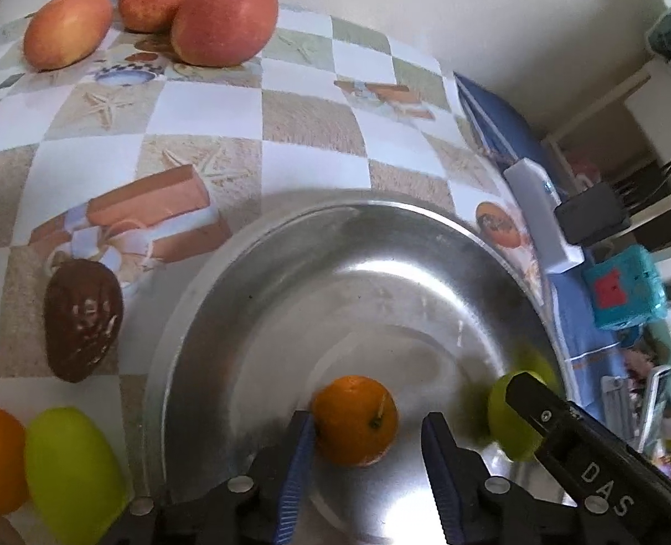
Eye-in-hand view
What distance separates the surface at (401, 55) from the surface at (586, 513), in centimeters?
40 centimeters

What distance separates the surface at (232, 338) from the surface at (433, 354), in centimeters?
11 centimeters

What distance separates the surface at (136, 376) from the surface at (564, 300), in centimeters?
33 centimeters

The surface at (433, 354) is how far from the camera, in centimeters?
18 centimeters

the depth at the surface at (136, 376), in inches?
5 inches

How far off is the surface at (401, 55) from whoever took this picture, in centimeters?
32 centimeters

